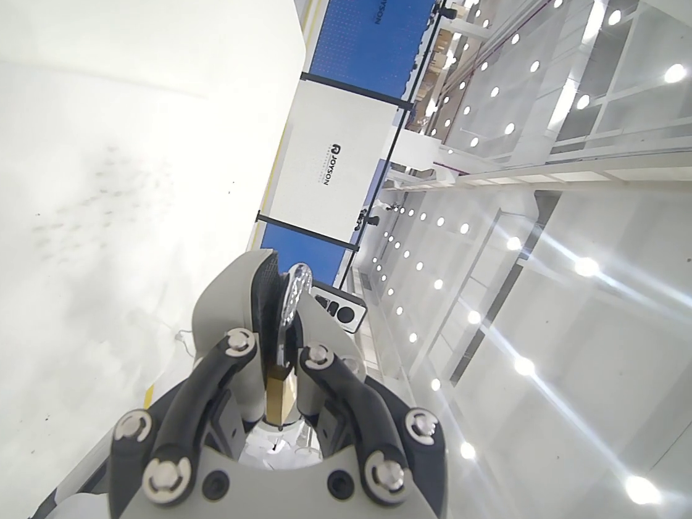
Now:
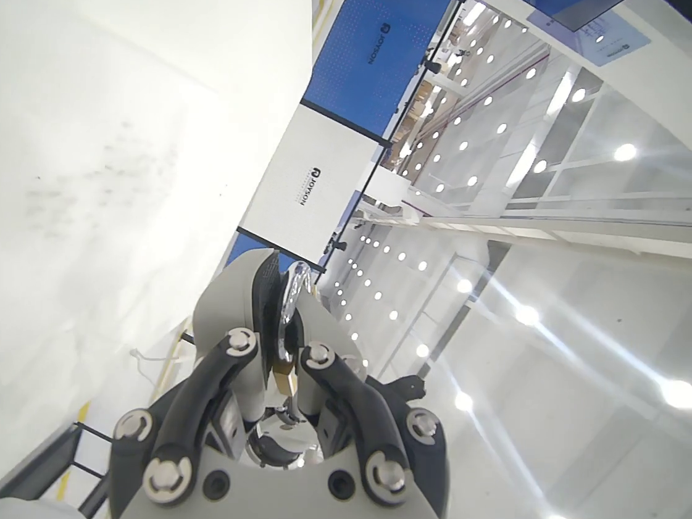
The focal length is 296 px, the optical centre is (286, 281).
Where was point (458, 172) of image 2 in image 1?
[493, 122]
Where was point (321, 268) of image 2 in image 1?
[353, 246]
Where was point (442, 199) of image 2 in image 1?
[478, 153]
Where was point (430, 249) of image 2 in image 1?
[471, 210]
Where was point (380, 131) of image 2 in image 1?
[398, 92]
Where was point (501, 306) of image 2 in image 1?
[557, 260]
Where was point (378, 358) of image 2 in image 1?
[427, 331]
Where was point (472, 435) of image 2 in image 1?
[536, 400]
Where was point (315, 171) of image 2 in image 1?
[334, 147]
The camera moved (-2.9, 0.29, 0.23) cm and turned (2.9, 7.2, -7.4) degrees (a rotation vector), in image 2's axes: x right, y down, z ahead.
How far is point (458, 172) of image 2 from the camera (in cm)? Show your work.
Match in image 1: (493, 122)
Lens distortion: too large to triangulate
Depth by eye ≈ 959.3 cm
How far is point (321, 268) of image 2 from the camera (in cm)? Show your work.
Match in image 1: (353, 246)
Lens distortion: small
Corrected for the turn = (353, 246) rotated by (-2.9, -7.2, 7.4) degrees = (318, 268)
Parallax in x = 318 - 321 = -3 px, too small to triangulate
Depth by eye ≈ 322.5 cm
